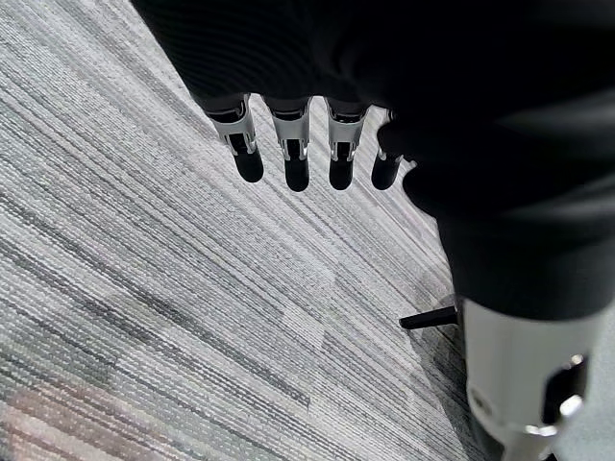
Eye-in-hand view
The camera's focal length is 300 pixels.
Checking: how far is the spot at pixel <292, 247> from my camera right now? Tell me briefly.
The spot at pixel <292, 247> sits about 19.6 inches away.
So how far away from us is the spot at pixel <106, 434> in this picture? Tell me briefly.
It's 9.5 inches away.
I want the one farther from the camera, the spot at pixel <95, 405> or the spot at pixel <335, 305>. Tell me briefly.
The spot at pixel <335, 305> is further away.
